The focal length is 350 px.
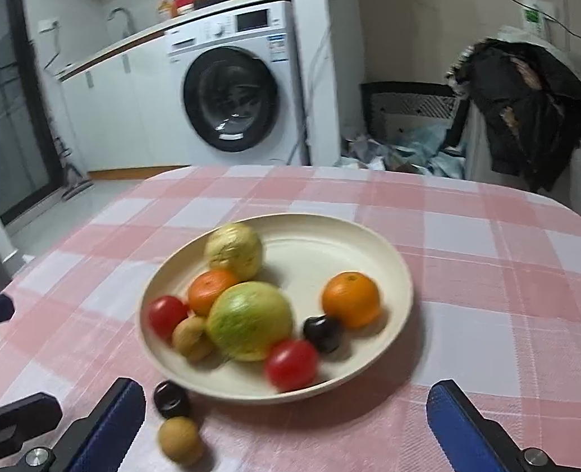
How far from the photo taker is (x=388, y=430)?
0.16m

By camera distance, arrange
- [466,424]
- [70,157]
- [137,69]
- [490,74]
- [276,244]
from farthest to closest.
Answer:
[70,157] > [137,69] > [490,74] > [276,244] > [466,424]

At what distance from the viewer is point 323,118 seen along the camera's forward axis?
144.2cm

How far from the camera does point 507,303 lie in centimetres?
22.3

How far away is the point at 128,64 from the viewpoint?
169.3cm

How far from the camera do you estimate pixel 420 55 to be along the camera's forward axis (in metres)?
1.74

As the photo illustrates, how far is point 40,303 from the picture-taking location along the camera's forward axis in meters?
0.29

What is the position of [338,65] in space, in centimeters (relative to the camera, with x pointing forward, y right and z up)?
(139.0, 21.2, 76.4)

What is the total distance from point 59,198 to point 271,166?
240.8 centimetres

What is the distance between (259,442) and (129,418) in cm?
9.8

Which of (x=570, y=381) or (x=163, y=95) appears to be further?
(x=163, y=95)

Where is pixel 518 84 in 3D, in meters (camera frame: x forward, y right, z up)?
(0.720, 0.613, 0.440)

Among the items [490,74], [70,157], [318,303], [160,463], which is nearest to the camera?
[160,463]

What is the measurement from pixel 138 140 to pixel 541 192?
2.12m

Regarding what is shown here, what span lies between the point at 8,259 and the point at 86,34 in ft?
6.31

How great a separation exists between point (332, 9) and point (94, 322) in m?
1.53

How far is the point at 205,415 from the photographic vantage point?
0.570 feet

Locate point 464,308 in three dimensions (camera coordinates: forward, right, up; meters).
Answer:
(0.226, 0.128, -0.049)

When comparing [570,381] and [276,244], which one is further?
[276,244]

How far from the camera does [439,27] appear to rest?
1.60 m

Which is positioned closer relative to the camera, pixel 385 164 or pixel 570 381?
pixel 570 381

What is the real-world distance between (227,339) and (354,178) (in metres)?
0.32

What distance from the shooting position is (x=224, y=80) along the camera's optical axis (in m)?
1.47
